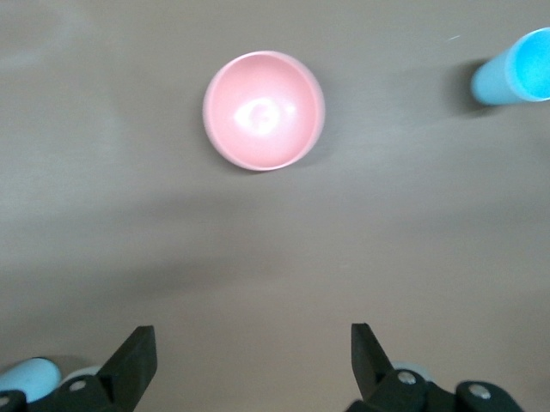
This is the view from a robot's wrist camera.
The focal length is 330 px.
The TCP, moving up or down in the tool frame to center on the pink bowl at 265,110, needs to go 152 millimetres up.
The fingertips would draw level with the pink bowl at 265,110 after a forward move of 280 millimetres.
